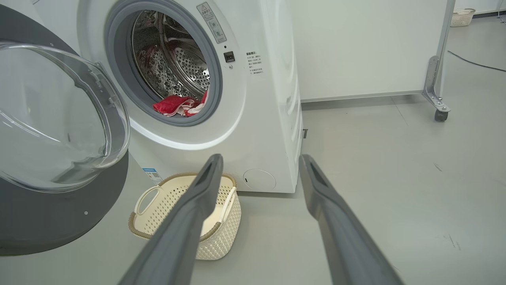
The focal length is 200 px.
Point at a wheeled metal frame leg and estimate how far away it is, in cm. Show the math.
Pixel: (429, 94)
Edges: (428, 64), (440, 121)
Apparent size = √((440 − 428)² + (121 − 64)²) = 58 px
Physical size ≈ 24.2 cm
Depth = focal length × physical size / apparent size = 200 × 24.2 / 58 = 83.4 cm
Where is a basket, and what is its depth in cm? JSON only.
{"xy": [220, 227], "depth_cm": 44.2}
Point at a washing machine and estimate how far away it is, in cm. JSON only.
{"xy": [127, 52], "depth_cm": 51.4}
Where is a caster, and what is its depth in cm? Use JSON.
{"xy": [441, 115], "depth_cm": 74.7}
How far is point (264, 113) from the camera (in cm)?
45.6
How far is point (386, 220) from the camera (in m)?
0.499
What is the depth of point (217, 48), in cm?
41.0
